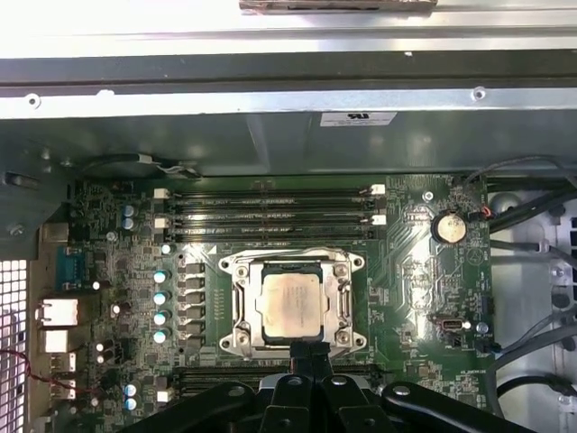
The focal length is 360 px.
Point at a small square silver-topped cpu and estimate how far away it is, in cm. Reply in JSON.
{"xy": [291, 311], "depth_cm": 24.5}
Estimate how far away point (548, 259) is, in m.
0.27
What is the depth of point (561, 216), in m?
0.27
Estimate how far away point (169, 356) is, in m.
0.25
